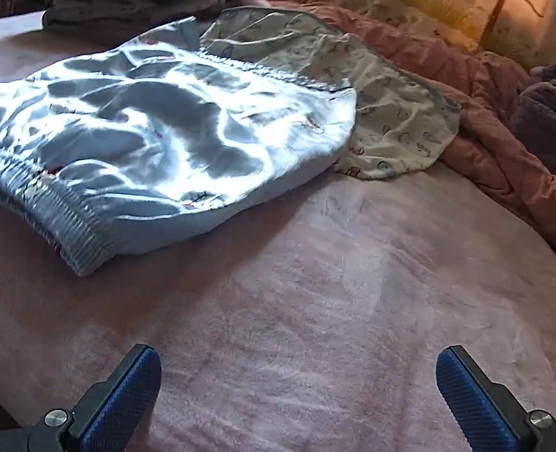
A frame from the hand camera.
Input: Of pixel (471, 20) and pixel (254, 451), which sits deeper in the scene? Reply in plain English.
Output: Pixel (471, 20) lies farther out.
Input: Of pixel (518, 166) and pixel (463, 325), which sits deeper in the scene? Reply in plain English.
Output: Pixel (518, 166) lies farther out.
Input: Of pixel (387, 160) and pixel (487, 7), which sits deeper in the scene? Reply in plain English.
Output: Pixel (487, 7) lies farther out.
Input: Find the distance between pixel (351, 432) and the camera. (in meters) Reply in plain English.
Output: It's 0.106m away.
Input: How far do you reckon pixel (463, 325) is from pixel (351, 432)? (in meters) Reply in plain English.
Output: Close to 0.107m.
